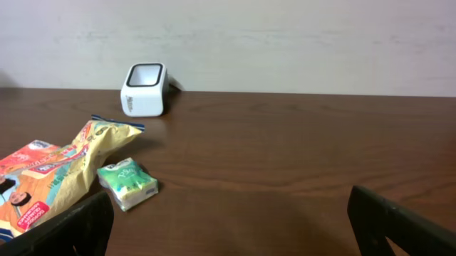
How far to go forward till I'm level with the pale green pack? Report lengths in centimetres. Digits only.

16.1

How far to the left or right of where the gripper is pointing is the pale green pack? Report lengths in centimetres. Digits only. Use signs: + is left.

+11.9

